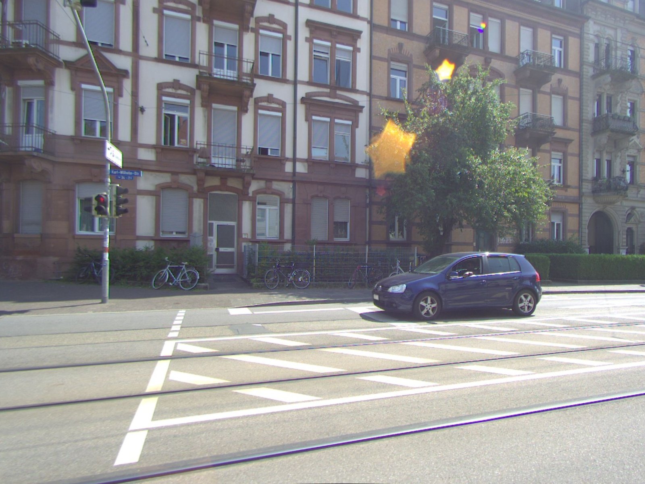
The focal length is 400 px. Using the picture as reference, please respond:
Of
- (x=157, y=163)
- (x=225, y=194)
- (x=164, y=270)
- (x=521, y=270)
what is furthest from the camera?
(x=225, y=194)

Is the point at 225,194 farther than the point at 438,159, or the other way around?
the point at 225,194

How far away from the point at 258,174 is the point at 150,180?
451cm

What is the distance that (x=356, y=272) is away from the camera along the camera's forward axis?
48.5 ft

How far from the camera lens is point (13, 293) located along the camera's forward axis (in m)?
12.1

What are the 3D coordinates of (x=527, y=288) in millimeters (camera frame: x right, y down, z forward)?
(4859, 1072, 9130)

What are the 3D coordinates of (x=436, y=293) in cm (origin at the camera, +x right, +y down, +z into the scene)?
(251, 110, 861)

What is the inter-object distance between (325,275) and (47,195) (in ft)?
36.9

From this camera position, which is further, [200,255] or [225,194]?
[225,194]

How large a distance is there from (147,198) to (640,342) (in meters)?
17.1

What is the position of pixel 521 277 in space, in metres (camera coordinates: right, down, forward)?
(4.73, 0.81, 9.16)

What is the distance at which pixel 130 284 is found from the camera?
14280mm

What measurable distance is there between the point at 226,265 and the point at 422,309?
36.7 feet

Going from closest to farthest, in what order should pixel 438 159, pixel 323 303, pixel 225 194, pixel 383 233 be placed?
pixel 323 303
pixel 438 159
pixel 225 194
pixel 383 233

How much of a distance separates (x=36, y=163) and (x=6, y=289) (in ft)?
16.1

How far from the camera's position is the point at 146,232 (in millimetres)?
17232

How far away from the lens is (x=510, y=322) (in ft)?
26.1

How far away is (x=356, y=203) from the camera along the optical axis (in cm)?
1994

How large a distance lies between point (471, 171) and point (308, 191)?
7.76 metres

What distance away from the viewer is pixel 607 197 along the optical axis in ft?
80.5

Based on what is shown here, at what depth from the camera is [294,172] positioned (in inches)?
746

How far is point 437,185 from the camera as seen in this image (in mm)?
15996

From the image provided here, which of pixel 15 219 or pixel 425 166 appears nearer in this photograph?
pixel 425 166
